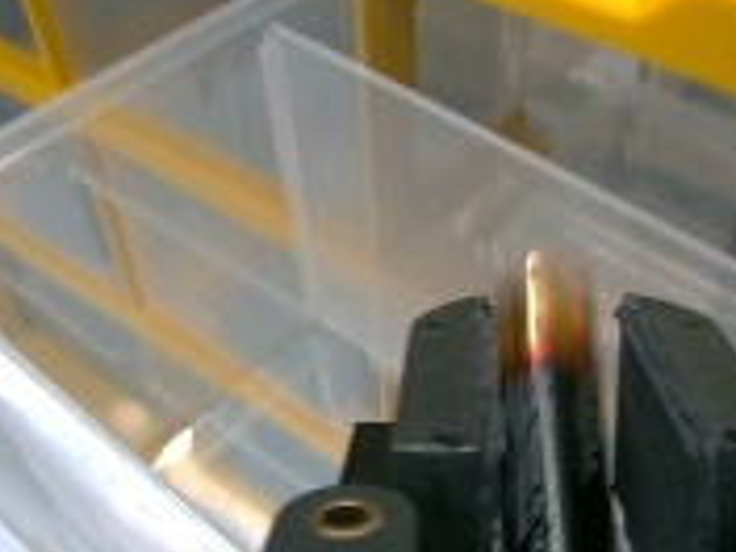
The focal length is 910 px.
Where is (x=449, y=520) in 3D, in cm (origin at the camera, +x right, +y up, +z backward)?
(0.7, -2.0, -7.3)

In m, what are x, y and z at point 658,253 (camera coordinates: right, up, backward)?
(0.035, 0.003, -0.107)

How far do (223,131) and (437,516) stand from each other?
0.356 feet

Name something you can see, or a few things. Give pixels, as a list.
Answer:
- black battery (558, 516)

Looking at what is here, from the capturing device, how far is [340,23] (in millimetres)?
174

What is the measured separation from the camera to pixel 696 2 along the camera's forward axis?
0.12 m

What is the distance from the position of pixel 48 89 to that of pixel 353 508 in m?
0.25

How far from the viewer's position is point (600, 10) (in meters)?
0.13

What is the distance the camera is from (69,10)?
259mm

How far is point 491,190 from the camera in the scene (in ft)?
0.46

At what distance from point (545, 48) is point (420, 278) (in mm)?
49

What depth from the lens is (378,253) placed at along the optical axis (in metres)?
0.18

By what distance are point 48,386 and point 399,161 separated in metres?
0.07

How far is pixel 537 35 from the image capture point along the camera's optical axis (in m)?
0.17

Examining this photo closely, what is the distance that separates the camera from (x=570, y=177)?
11.4cm
